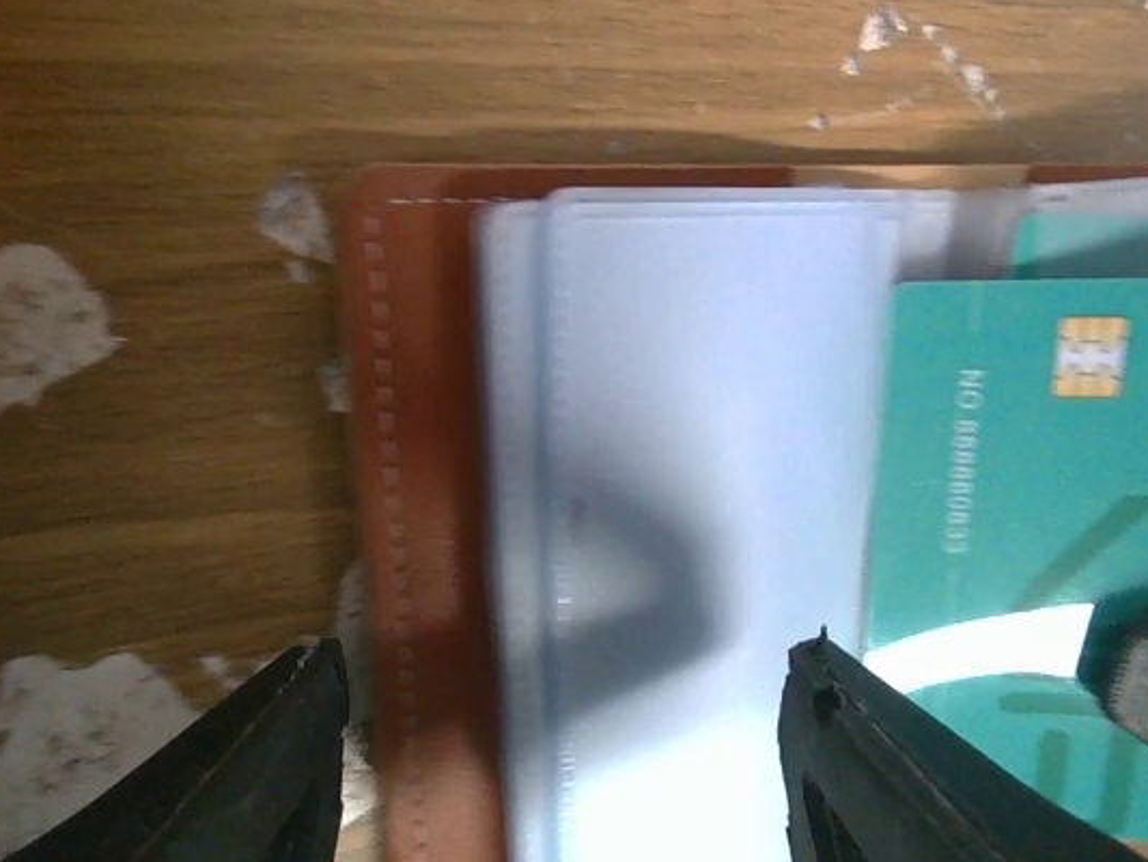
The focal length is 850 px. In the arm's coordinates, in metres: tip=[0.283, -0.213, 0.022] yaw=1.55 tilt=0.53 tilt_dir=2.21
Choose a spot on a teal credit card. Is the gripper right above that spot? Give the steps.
Teal credit card: at (1062, 460)
Spot straight below the gripper: (533, 668)
Gap right in the image ≈ 0.073 m
Gap up in the image ≈ 0.022 m
Image right, in the arm's axes = (cos(yaw), sin(yaw)) = (cos(1.55), sin(1.55)) = (0.021, 1.000)
Image up, in the arm's axes = (-sin(yaw), cos(yaw)) = (-1.000, 0.021)
Move = gap right × image right + gap up × image up = 0.073 × (0.021, 1.000) + 0.022 × (-1.000, 0.021) = (-0.020, 0.073) m
Target = tip + move = (0.283, -0.213) + (-0.020, 0.073) = (0.263, -0.140) m
Length of the move = √((-0.020)² + 0.073²) = 0.076 m
Lined up (within 0.02 m)? 0.076 ≥ 0.02, so no
